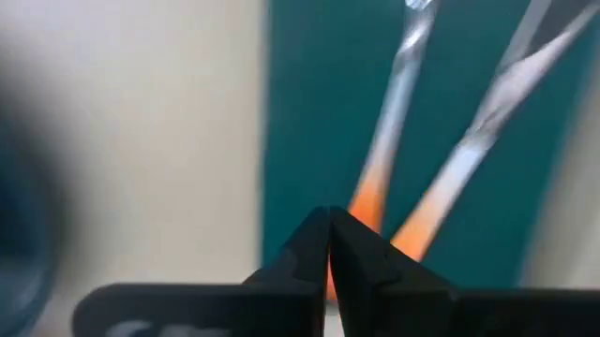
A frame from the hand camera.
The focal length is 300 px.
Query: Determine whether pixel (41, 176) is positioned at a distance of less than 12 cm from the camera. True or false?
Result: False
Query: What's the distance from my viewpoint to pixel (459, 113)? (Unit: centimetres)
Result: Depth: 12.1 cm.
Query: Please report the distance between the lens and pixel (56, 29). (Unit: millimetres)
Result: The depth is 136 mm.
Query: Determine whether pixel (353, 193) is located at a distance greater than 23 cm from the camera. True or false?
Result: False
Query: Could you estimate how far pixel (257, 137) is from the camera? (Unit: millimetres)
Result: Maybe 138 mm.
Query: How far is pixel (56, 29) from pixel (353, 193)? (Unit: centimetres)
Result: The distance is about 15.3 cm.
